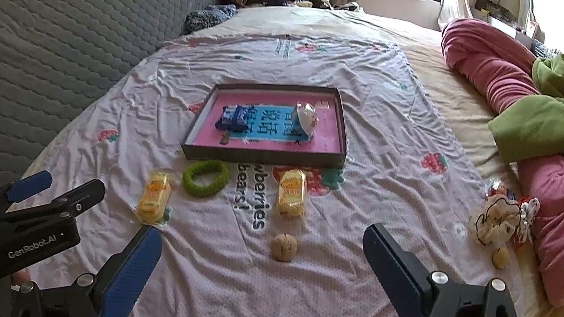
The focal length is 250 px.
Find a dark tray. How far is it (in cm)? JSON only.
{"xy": [262, 155], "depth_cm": 42.7}
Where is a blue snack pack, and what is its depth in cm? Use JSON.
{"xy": [235, 116], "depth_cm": 50.0}
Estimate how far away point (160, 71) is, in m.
0.744
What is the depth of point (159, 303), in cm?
25.0
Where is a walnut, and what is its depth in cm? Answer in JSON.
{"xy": [284, 247], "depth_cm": 28.6}
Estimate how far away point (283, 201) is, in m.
0.337
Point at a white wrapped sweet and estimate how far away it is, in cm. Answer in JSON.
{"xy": [306, 116], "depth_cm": 45.2}
